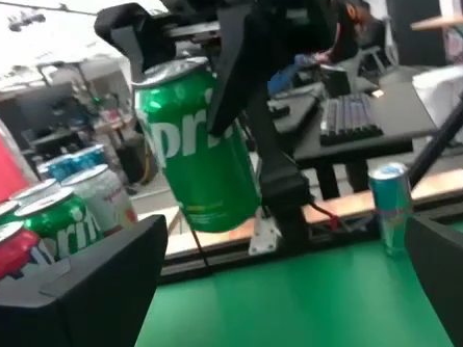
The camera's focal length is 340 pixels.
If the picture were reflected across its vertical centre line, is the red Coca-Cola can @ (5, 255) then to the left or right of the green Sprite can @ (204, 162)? right
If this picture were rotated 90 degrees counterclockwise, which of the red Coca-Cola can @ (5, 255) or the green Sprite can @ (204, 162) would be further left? the green Sprite can
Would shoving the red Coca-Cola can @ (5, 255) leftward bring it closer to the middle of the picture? no
